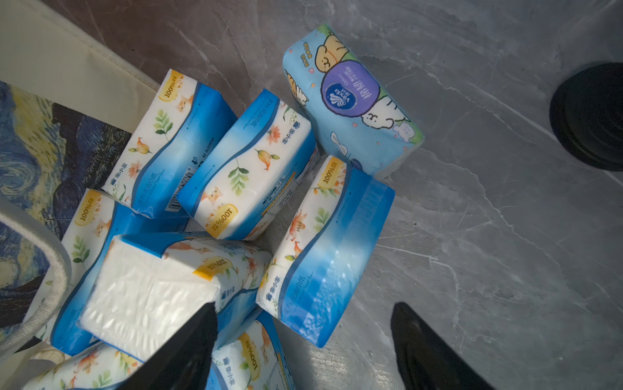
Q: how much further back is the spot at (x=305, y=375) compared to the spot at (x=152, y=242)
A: Approximately 8.2 centimeters.
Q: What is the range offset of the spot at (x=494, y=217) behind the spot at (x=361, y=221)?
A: Approximately 6.8 centimeters.
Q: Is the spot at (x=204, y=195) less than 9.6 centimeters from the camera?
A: No.
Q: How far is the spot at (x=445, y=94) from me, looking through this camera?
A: Approximately 27.7 centimeters.
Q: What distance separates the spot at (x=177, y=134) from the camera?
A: Approximately 21.5 centimeters.
